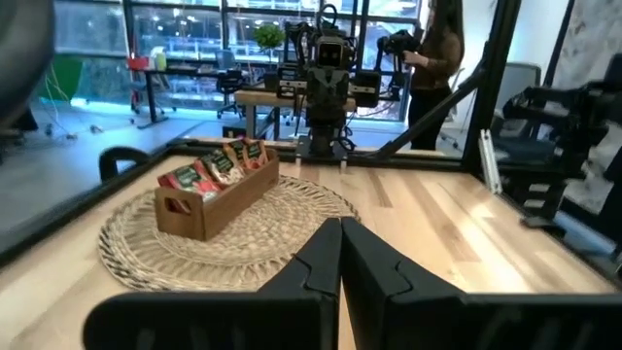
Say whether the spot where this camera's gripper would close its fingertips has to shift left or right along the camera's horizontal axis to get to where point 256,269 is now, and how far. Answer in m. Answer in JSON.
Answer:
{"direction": "left", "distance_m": 0.077}

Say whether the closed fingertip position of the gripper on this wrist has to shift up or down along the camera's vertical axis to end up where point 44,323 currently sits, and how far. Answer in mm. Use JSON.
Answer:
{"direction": "down", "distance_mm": 115}

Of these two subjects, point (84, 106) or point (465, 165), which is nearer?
point (465, 165)

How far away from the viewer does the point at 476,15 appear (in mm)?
2763

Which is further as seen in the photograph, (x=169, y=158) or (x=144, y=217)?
(x=169, y=158)

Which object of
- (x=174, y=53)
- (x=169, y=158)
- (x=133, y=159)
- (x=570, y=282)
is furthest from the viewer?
(x=174, y=53)

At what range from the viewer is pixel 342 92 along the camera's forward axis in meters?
0.546

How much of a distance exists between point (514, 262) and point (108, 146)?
11.715ft

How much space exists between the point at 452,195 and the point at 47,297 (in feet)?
2.067

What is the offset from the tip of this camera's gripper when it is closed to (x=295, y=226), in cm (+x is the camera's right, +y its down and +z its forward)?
(-3.5, 5.1, 35.5)

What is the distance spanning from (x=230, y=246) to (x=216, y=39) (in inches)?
155.85

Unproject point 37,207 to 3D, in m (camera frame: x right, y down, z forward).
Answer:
(-1.743, 0.186, 1.970)

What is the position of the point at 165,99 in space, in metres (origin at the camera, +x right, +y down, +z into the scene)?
(-1.889, -1.008, 4.025)

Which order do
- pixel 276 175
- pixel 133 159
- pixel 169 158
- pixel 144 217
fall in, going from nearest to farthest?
pixel 144 217 → pixel 276 175 → pixel 133 159 → pixel 169 158

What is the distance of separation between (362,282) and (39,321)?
0.357 m

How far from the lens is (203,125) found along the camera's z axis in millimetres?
3745

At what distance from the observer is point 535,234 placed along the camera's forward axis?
49.5cm

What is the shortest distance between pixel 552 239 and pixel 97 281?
623 millimetres

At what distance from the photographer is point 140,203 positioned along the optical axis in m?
0.499

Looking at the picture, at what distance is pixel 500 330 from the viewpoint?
3.6cm

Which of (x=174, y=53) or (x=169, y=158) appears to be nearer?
(x=169, y=158)

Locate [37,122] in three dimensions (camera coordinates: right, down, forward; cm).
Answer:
(-300.7, -60.2, 340.0)

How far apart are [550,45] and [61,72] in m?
5.376

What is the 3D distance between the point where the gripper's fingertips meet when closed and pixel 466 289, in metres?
0.330

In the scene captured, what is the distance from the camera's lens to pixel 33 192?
7.096 ft

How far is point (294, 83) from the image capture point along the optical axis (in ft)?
1.977

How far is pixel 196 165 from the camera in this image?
1.537 ft
